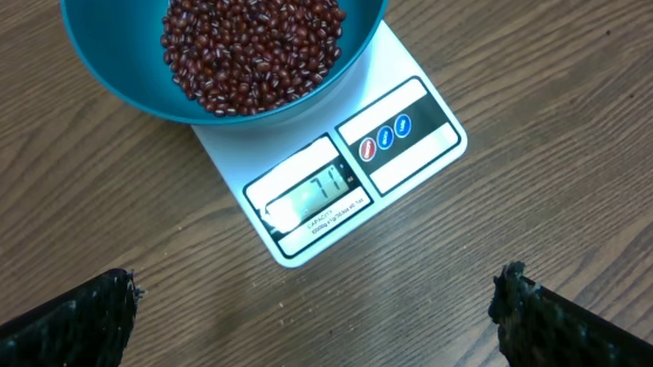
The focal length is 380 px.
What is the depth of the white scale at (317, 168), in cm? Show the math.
Physical span: about 15.1 cm
Edges: (238, 201), (429, 80)
Apparent span = sqrt((429 - 238)^2 + (201 - 80)^2) = 226 px
Depth = focal length * physical span / apparent span = 380 * 15.1 / 226 = 25.4 cm
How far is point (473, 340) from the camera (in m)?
0.243
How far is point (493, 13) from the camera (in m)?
0.290
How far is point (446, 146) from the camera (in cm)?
25.4
